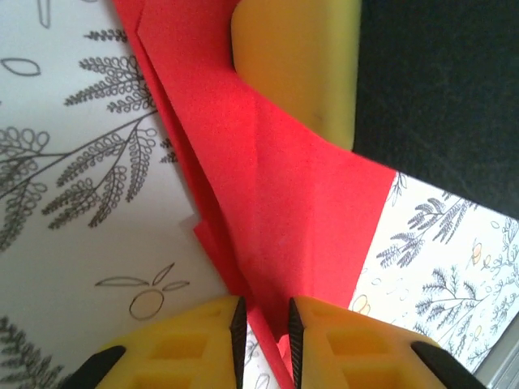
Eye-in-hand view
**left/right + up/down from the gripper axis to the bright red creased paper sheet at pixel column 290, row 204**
0.6 cm right and 3.0 cm up.

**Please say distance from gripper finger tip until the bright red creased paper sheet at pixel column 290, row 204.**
Approximately 3.2 cm.

